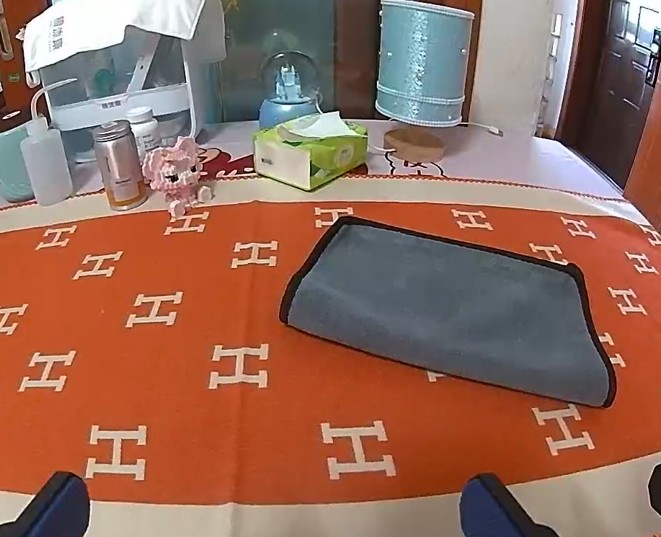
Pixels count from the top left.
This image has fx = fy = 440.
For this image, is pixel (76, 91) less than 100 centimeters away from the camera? yes
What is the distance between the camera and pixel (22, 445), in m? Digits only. 0.261
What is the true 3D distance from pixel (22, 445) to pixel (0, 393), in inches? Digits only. 2.7
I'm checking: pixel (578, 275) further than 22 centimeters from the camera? yes
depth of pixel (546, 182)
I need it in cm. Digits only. 66.5
